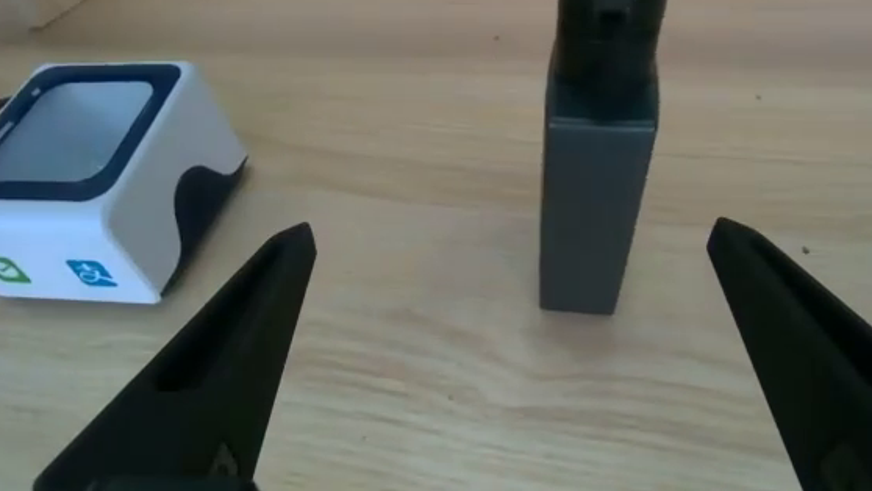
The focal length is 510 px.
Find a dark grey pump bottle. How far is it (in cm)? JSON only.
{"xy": [602, 182], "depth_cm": 17.0}
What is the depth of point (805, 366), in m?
0.085
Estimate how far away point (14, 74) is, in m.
0.416
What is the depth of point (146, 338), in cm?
23.8
